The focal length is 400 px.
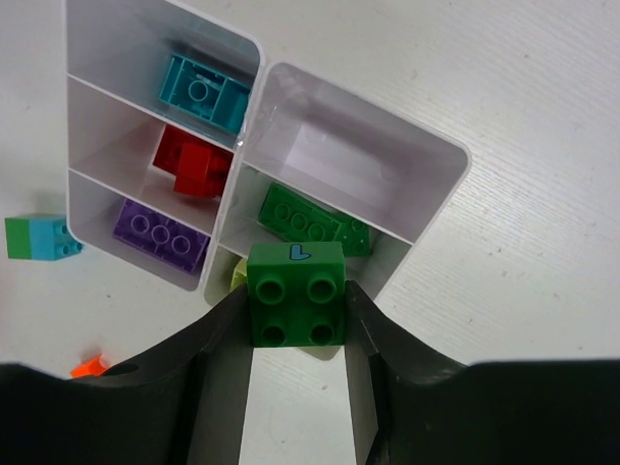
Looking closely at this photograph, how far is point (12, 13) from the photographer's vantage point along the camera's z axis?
0.31 metres

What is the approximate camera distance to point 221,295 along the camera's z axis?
0.27 meters

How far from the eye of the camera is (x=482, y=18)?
27.7 cm

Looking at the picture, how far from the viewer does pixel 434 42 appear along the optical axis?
0.28 m

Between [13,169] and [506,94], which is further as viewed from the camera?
[13,169]

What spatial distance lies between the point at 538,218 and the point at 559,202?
0.060 feet

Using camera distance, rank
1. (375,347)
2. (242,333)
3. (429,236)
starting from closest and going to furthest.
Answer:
(375,347) < (242,333) < (429,236)

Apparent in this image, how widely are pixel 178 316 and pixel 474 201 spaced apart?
0.826 ft

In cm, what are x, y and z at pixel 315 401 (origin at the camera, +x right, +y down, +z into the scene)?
(0.5, 14.1, 33.4)

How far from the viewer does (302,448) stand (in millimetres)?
343

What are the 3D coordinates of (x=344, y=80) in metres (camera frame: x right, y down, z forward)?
(0.025, -0.110, 0.292)

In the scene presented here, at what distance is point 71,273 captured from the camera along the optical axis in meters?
0.34

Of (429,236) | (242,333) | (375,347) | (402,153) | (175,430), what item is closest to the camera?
(175,430)

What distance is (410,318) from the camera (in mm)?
315

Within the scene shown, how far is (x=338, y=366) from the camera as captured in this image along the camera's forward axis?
0.33 metres

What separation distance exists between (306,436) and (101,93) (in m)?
0.30

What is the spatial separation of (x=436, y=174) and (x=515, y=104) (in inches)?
5.04

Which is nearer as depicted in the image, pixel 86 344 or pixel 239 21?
pixel 239 21

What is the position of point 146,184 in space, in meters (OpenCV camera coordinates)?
(-0.106, -0.031, 0.262)

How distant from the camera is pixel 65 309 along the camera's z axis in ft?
1.13

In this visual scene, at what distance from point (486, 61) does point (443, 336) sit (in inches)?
8.09

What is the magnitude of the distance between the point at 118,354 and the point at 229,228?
19.4cm
